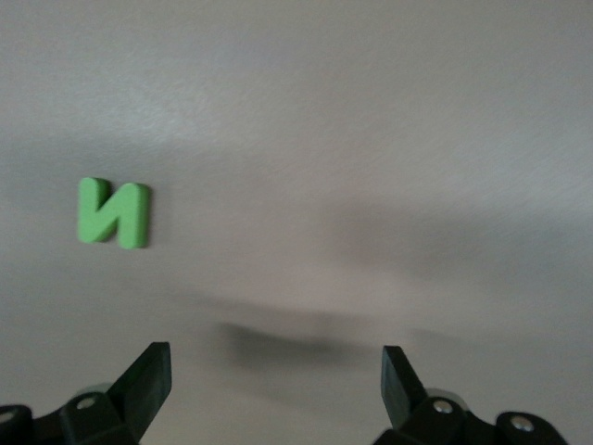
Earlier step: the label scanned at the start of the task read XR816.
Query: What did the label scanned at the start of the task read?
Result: The label read XR816.
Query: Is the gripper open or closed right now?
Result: The gripper is open.
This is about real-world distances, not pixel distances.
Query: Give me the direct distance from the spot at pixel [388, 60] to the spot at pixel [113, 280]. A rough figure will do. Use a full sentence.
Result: Measured in 3D, the distance from the spot at pixel [388, 60] to the spot at pixel [113, 280] is 7 inches.
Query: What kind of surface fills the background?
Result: A plain, slightly shiny grey surface
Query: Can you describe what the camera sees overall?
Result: A green letter-shaped piece, looking like an N or a backwards N, sits on a plain, slightly shiny grey surface. Two black gripper fingers reach in from the bottom of the view, with soft shadows and reflections on the surface. Nothing is held between the fingers.
